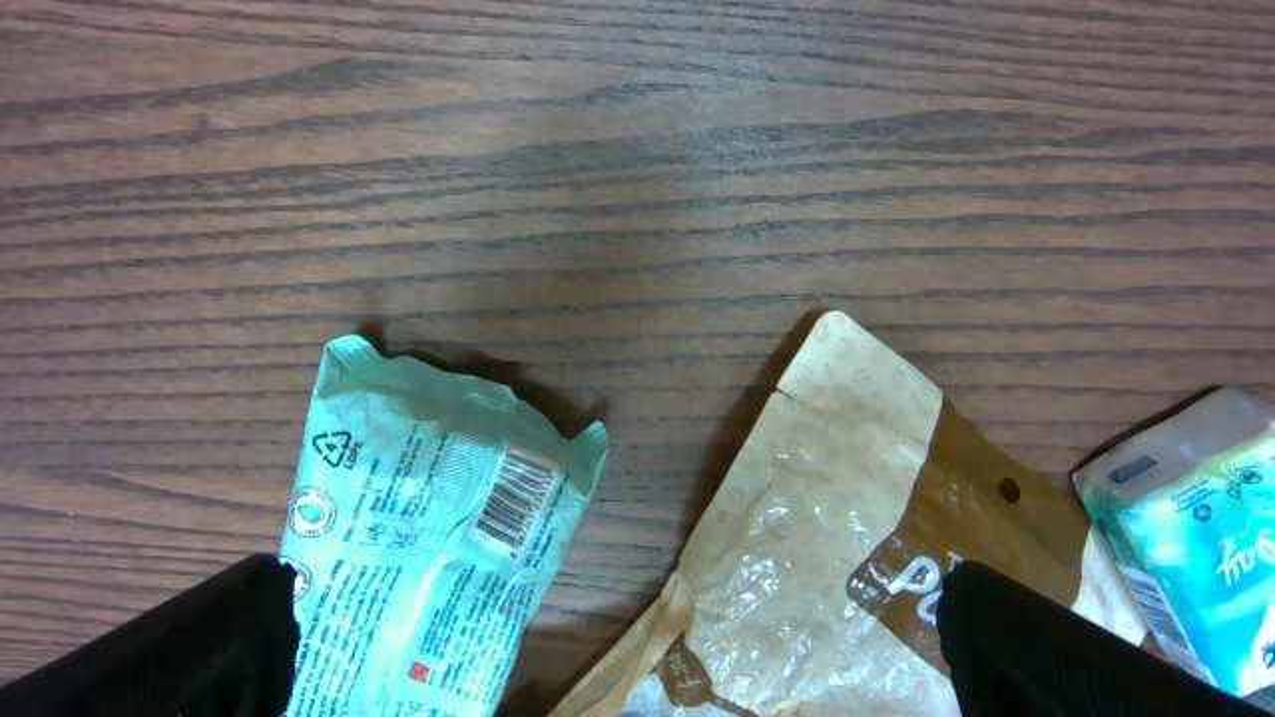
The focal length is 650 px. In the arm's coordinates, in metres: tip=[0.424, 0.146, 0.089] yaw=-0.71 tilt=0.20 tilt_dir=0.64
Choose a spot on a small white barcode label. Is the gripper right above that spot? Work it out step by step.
Small white barcode label: pixel (528, 475)
Where the gripper would land: (618, 402)
Gap right in the image ~ -0.023 m
Gap up in the image ~ -0.013 m
Image right, in the arm's axes = (cos(yaw), sin(yaw)) = (cos(-0.71), sin(-0.71)) = (0.758, -0.652)
Image up, in the arm's axes = (-sin(yaw), cos(yaw)) = (0.652, 0.758)
Move = gap right * image right + gap up * image up = -0.023 * (0.758, -0.652) + (-0.013) * (0.652, 0.758) = (-0.026, 0.005) m
Target = tip + move = (0.424, 0.146) + (-0.026, 0.005) = (0.398, 0.151) m
Distance to move = sqrt((-0.026)**2 + 0.005**2) = 0.026 m
Lined up (within 0.02 m)? 0.026 >= 0.02, so no
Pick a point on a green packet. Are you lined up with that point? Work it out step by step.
Green packet: pixel (445, 480)
Where the gripper would land: (618, 402)
Gap right in the image ~ -0.044 m
Gap up in the image ~ -0.014 m
Image right, in the arm's axes = (cos(yaw), sin(yaw)) = (cos(-0.71), sin(-0.71)) = (0.758, -0.652)
Image up, in the arm's axes = (-sin(yaw), cos(yaw)) = (0.652, 0.758)
Move = gap right * image right + gap up * image up = -0.044 * (0.758, -0.652) + (-0.014) * (0.652, 0.758) = (-0.042, 0.018) m
Target = tip + move = (0.424, 0.146) + (-0.042, 0.018) = (0.382, 0.164) m
Distance to move = sqrt((-0.042)**2 + 0.018**2) = 0.046 m
Lined up (within 0.02 m)? 0.046 >= 0.02, so no
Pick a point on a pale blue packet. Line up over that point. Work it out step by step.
Pale blue packet: pixel (1176, 488)
Where the gripper would land: (618, 402)
Gap right in the image ~ 0.146 m
Gap up in the image ~ -0.015 m
Image right, in the arm's axes = (cos(yaw), sin(yaw)) = (cos(-0.71), sin(-0.71)) = (0.758, -0.652)
Image up, in the arm's axes = (-sin(yaw), cos(yaw)) = (0.652, 0.758)
Move = gap right * image right + gap up * image up = 0.146 * (0.758, -0.652) + (-0.015) * (0.652, 0.758) = (0.101, -0.107) m
Target = tip + move = (0.424, 0.146) + (0.101, -0.107) = (0.525, 0.039) m
Distance to move = sqrt(0.101**2 + (-0.107)**2) = 0.147 m
Already lined up (within 0.02 m)? 0.147 >= 0.02, so no
